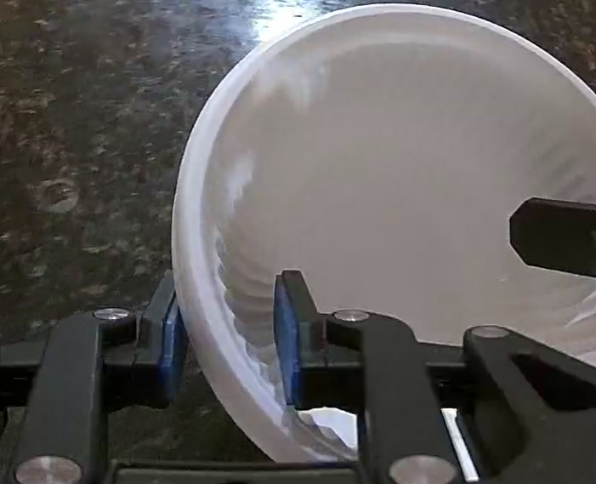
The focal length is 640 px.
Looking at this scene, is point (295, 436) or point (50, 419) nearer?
point (50, 419)

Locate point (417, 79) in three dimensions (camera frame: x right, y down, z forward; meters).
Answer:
(0.033, -0.043, 0.168)

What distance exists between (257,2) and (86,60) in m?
0.092

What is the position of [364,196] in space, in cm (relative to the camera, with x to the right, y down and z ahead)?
(1.9, -1.3, 18.1)

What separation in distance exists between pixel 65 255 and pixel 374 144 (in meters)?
0.119

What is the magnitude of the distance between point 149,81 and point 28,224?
87mm

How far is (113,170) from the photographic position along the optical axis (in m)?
0.242

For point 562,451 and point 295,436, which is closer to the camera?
point 562,451

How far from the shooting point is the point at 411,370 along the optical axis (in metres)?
0.088

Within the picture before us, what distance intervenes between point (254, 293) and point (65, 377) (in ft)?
0.249

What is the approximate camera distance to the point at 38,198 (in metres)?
0.230

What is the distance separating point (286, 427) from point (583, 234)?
0.085 meters

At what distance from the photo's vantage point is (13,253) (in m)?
0.217

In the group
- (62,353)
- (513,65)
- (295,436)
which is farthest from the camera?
(513,65)

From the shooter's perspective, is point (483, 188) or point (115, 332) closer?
point (115, 332)

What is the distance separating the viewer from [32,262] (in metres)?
0.217

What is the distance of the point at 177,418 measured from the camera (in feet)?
0.645

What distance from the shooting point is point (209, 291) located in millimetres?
117

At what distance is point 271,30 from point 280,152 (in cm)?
15.6

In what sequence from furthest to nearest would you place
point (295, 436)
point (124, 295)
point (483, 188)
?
point (124, 295) > point (483, 188) > point (295, 436)

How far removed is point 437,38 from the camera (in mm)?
160

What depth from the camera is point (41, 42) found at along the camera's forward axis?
10.73 inches

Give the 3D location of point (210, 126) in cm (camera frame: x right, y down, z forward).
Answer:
(-1.8, -2.4, 12.9)
